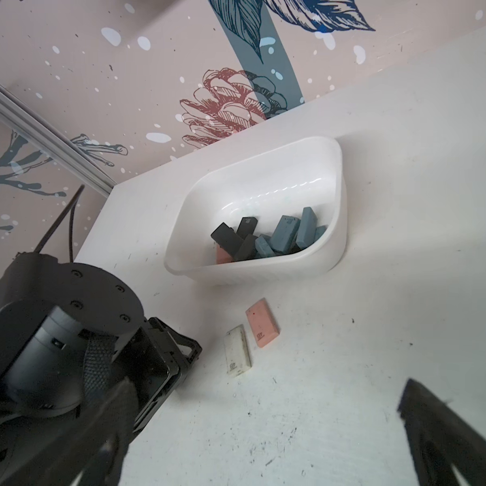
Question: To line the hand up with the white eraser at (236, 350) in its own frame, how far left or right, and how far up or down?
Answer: Left by 1.4 inches and down by 5.9 inches.

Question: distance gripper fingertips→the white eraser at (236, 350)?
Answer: 8.7 inches.

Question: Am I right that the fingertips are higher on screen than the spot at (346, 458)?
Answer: Yes.

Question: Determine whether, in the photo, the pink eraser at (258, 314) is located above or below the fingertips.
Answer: Above.

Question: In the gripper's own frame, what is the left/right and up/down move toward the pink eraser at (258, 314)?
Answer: Left by 0.4 inches and down by 4.9 inches.

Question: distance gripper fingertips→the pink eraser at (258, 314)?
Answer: 8.7 inches.

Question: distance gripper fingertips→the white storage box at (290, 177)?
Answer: 12.6 inches.

